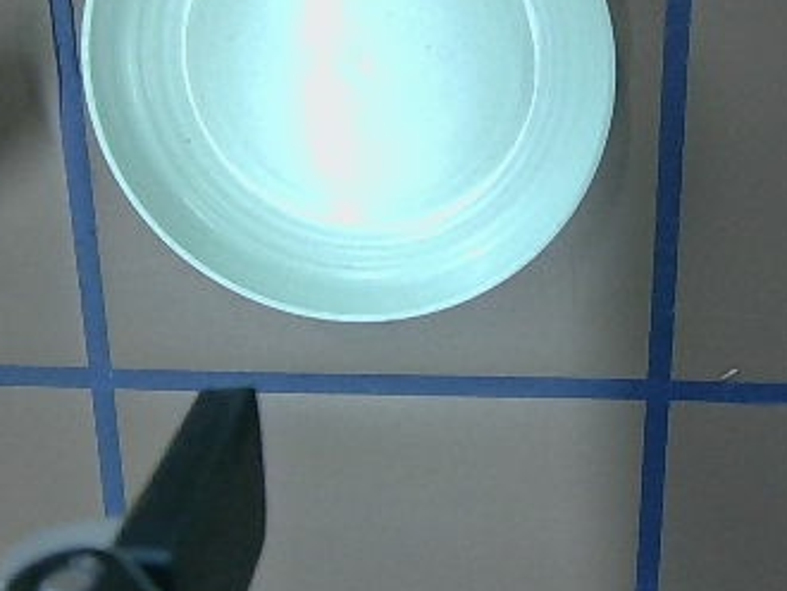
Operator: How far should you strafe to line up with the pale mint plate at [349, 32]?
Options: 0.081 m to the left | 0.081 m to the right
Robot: 0.081 m to the left
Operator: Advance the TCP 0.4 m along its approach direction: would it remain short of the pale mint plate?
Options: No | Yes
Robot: No
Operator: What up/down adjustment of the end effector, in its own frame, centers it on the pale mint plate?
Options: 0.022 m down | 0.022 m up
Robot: 0.022 m up
